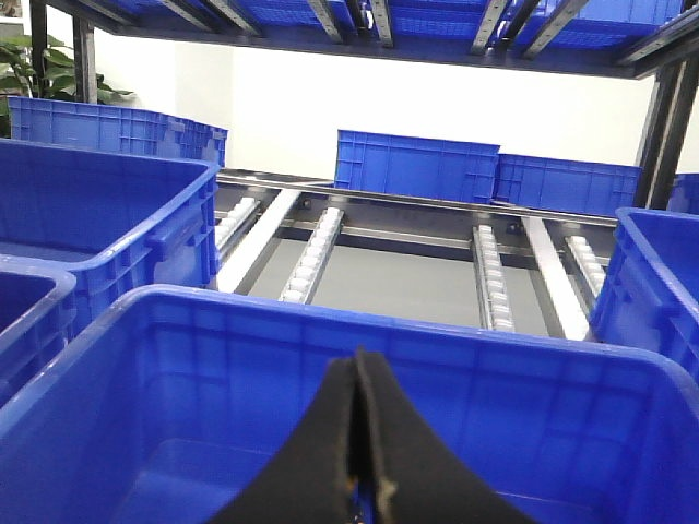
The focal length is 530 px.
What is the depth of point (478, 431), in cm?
43.6
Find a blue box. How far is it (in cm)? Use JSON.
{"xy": [428, 168], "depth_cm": 126.8}
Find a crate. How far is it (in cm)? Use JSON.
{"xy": [122, 221], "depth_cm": 75.8}
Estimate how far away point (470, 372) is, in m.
0.413
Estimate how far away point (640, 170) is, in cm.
144.4
